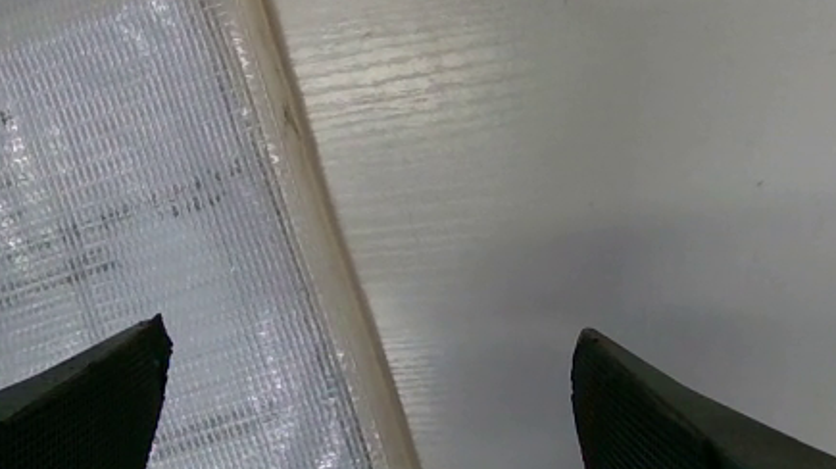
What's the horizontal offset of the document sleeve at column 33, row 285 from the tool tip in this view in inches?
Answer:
left 4.9 inches
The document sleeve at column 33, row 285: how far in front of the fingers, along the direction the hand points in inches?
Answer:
3.0 inches
